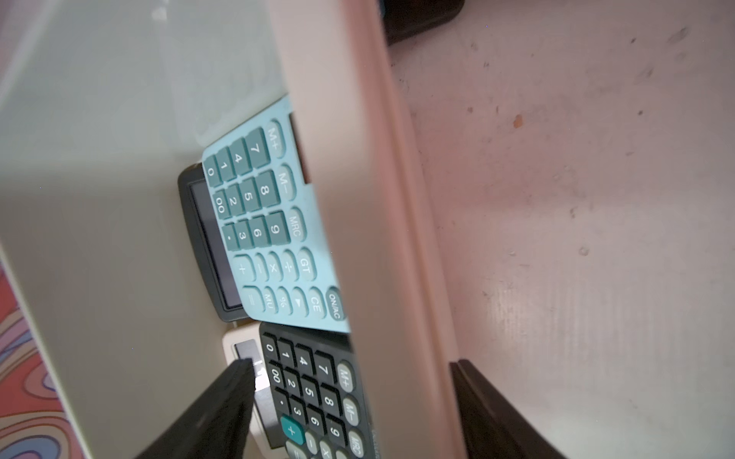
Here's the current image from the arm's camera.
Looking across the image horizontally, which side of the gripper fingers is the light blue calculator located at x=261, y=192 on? left
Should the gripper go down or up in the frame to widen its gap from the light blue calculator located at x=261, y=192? down
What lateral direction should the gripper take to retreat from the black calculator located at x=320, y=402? right
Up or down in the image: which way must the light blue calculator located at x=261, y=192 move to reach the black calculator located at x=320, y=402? down
